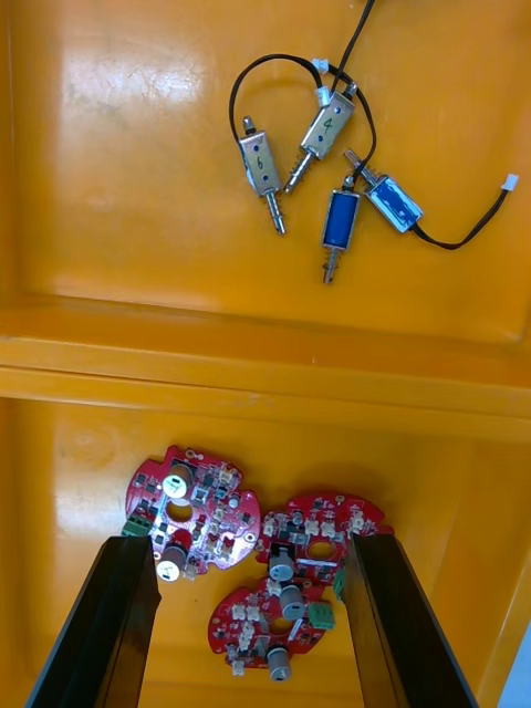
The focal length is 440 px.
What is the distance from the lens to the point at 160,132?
229mm

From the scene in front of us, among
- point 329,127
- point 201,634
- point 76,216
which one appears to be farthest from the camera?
point 201,634

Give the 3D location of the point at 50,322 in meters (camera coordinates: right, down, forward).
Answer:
(-0.101, -0.010, 0.214)

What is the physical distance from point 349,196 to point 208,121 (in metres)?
0.084

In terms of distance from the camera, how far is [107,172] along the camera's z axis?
235 millimetres

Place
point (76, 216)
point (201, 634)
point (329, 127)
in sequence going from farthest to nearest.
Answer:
point (201, 634) → point (76, 216) → point (329, 127)

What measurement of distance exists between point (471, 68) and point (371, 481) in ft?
0.811

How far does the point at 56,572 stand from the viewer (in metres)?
0.314

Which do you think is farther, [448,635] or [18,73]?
[448,635]

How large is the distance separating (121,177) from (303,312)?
0.127 m

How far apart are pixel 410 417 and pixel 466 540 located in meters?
0.140

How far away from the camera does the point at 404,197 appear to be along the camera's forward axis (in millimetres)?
228

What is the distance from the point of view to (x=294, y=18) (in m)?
0.214

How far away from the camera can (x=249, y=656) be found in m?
0.322

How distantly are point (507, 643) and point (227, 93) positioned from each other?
34.6 centimetres

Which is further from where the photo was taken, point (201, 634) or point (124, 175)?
point (201, 634)

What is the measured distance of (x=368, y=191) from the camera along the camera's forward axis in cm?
23.0

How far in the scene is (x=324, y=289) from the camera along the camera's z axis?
255 millimetres

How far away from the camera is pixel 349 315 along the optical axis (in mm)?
259

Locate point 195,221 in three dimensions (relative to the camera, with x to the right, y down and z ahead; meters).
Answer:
(-0.033, -0.068, 0.243)

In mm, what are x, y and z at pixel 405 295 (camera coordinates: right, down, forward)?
(89, -28, 257)

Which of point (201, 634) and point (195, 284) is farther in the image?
point (201, 634)

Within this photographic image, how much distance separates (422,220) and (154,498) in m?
0.240
